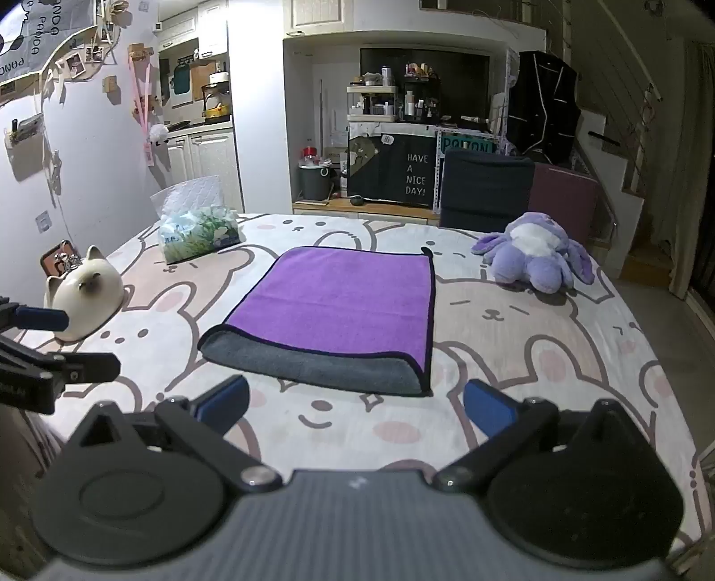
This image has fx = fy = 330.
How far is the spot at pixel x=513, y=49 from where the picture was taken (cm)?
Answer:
136.9 cm.
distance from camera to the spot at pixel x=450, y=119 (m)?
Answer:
2.073 m.
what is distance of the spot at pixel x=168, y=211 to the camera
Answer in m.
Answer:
0.603 m.
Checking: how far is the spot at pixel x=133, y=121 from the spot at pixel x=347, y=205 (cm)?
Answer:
161.2 cm.
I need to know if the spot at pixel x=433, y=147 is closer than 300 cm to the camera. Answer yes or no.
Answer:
Yes.
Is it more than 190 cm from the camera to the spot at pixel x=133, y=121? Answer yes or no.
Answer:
No.
